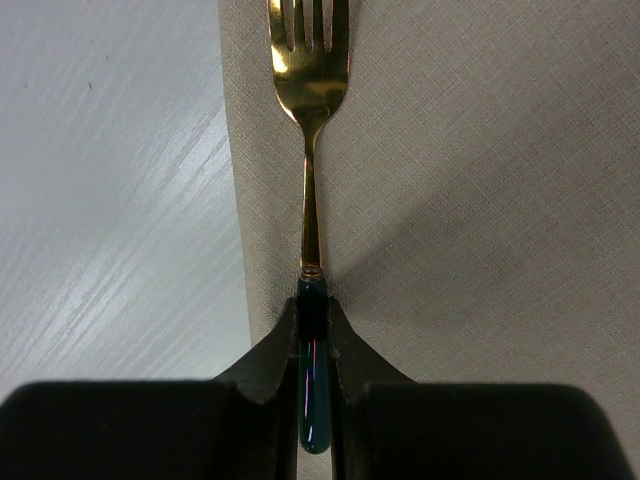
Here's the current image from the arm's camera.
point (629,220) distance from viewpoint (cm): 12.4
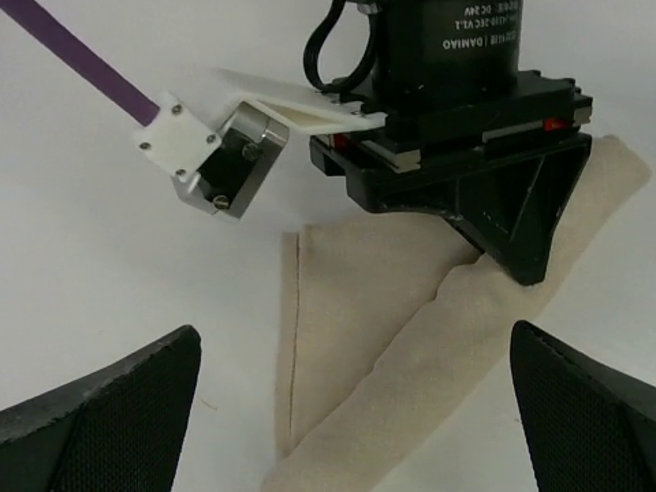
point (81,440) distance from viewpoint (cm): 8.6
